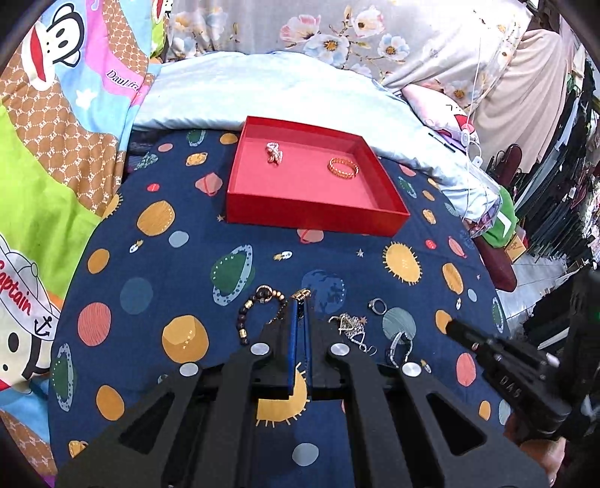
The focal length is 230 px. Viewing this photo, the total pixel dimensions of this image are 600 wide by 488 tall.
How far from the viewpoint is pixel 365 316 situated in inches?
9.47

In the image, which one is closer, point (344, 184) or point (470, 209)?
point (344, 184)

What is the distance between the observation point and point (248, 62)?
0.742 metres

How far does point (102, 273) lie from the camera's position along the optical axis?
18.7cm

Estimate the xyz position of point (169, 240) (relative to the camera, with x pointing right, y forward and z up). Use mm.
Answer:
(-151, 237, 4)

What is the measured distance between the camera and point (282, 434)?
0.148 meters

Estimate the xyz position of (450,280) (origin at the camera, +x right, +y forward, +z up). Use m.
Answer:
(0.241, 0.309, -0.058)

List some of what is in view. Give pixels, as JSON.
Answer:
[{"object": "gold bangle", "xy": [302, 293]}, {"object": "bright cartoon quilt", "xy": [56, 149]}, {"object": "silver ring", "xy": [377, 305]}, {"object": "dark beaded bracelet", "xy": [249, 311]}, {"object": "gold bracelet", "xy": [343, 167]}, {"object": "silver hoop", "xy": [399, 345]}]

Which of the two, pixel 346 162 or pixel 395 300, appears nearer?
pixel 395 300

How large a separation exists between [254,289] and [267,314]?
0.030m

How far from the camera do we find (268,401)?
0.543ft

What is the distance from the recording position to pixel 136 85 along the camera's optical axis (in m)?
0.352

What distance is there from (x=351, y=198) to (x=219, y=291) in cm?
25.0

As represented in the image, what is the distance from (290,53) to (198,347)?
1.217m

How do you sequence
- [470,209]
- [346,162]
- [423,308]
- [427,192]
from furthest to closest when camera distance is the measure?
[470,209] → [427,192] → [346,162] → [423,308]

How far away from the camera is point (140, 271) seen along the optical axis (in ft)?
0.670

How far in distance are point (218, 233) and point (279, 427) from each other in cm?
21.7

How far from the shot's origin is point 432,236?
14.31 inches
